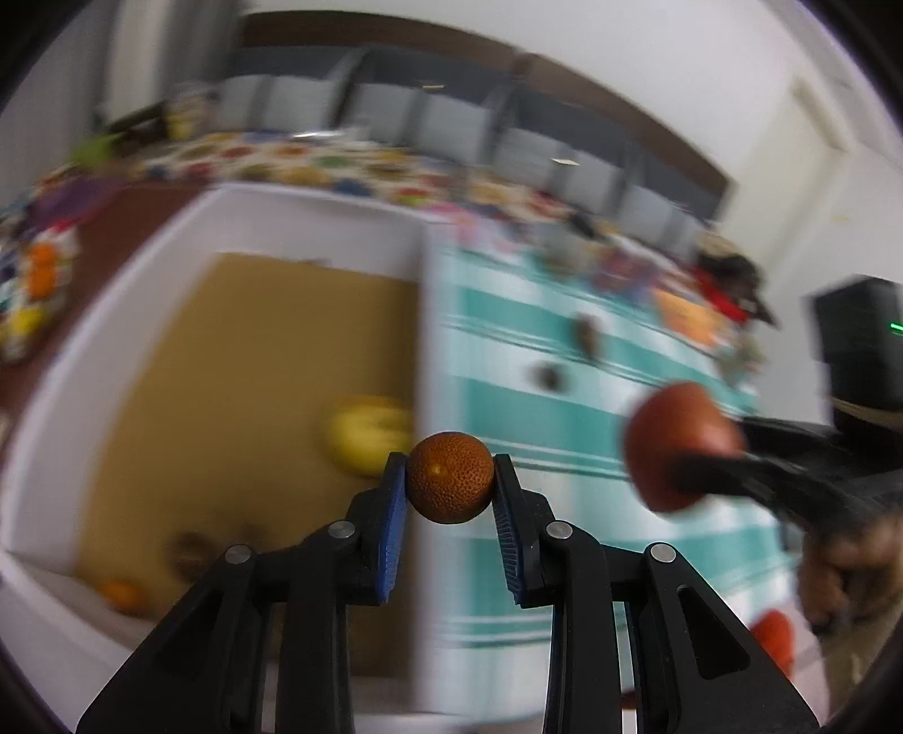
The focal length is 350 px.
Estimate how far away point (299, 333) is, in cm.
35.2
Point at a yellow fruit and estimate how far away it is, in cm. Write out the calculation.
Position in the image: (368, 429)
Edges: (327, 436), (411, 436)
Span in the image = 411 - 327 = 84 px
Real span ~ 6.6 cm
Distance from the camera = focal length * real span / span in the image = 350 * 6.6 / 84 = 27.5 cm
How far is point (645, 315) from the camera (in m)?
0.658
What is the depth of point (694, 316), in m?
0.696
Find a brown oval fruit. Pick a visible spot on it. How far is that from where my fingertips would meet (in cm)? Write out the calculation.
Where the fingertips would meet: at (446, 464), depth ~ 13.1 cm
Brown oval fruit: at (450, 467), depth ~ 11.1 cm
Forward = object depth - fingertip depth = 11.1 - 13.1 = -2.0 cm
Right of the fingertips ~ 0.1 cm
Down from the fingertips ~ -0.4 cm
Distance = sqrt(forward**2 + right**2 + down**2) = sqrt((-2.0)**2 + 0.1**2 + (-0.4)**2) = 2.0 cm
